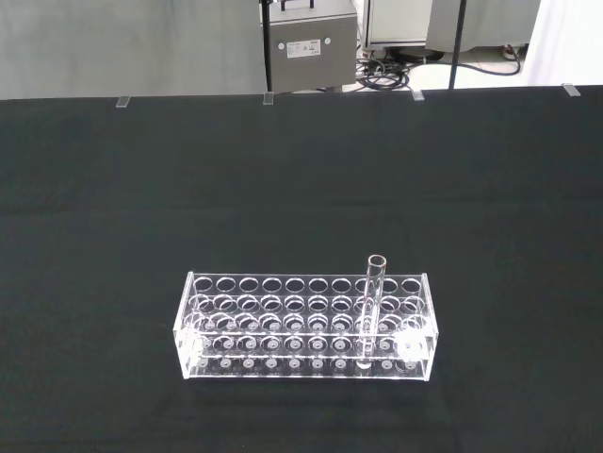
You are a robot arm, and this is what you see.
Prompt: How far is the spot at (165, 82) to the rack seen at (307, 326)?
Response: They're about 140.6 cm apart.

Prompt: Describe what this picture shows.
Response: A clear plastic rack holding a single clear tube stands on a black-covered surface, with some grey equipment and cables in the background.

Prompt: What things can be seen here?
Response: A clear rack, a clear tube, a black cloth, a grey box and some dark cables.

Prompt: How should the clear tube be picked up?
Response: Grip it gently near the top and lift it straight up out of its hole.

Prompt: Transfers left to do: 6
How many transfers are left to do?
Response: 6 transfers

